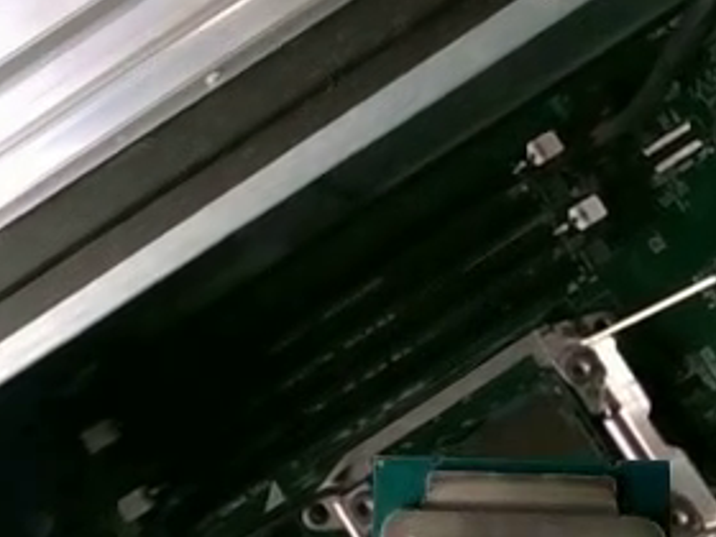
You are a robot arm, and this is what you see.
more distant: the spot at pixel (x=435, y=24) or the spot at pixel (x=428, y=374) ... the spot at pixel (x=428, y=374)
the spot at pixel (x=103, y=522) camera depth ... 29.7 cm
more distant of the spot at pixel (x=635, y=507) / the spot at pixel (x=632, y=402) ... the spot at pixel (x=632, y=402)
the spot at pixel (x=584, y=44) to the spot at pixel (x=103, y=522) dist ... 18.8 cm
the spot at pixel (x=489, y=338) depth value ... 28.5 cm
